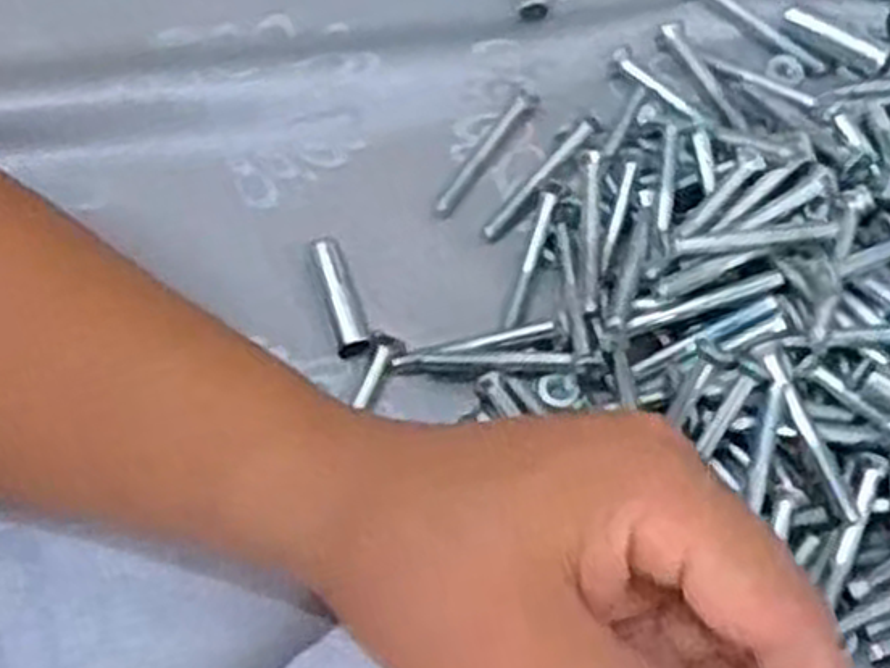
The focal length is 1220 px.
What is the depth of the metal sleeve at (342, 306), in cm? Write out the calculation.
Edges: (323, 238), (360, 357)
Actual size ≈ 4.0 cm
Size in the image = √((360 − 323)² + (357 − 238)²) = 125 px
Depth = focal length × actual size ÷ size in the image = 1220 × 4.0 ÷ 125 = 39.0 cm
